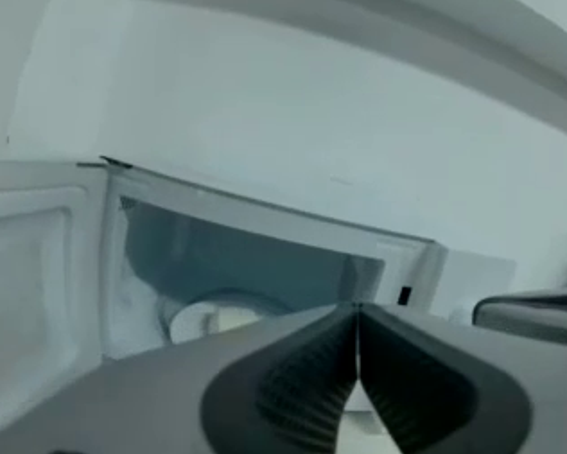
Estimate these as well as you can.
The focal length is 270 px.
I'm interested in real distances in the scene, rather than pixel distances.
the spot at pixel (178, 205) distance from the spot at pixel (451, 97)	56.2 centimetres
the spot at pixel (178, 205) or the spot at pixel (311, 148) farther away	the spot at pixel (311, 148)
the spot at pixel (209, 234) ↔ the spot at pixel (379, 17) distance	56.7 centimetres
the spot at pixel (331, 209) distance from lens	54.6 centimetres
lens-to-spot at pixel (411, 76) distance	46.3 centimetres
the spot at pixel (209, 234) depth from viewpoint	52.9 centimetres
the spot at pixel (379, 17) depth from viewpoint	43.8 centimetres
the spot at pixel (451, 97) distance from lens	46.4 centimetres
